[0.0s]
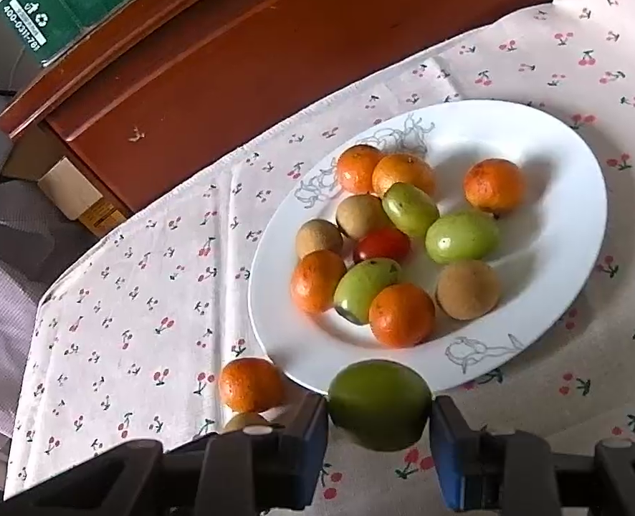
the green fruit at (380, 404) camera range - 13.1 cm
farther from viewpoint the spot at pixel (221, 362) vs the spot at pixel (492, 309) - the spot at pixel (221, 362)
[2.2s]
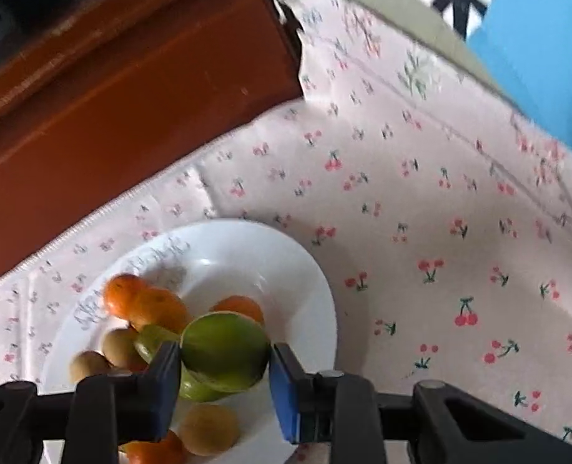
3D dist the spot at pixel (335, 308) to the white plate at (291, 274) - 3.2 cm
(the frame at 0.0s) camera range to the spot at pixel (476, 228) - 23.6 cm
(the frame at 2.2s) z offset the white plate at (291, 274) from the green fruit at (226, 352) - 13.7 cm
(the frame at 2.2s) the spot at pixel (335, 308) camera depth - 25.8 cm
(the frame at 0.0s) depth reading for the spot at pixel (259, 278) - 31.5 cm
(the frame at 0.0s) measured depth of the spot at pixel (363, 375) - 13.7 cm
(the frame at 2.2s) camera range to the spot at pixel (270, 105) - 39.8 cm
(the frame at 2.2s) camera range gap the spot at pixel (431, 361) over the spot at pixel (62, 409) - 13.6 cm
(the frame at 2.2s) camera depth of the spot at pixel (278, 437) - 20.6 cm
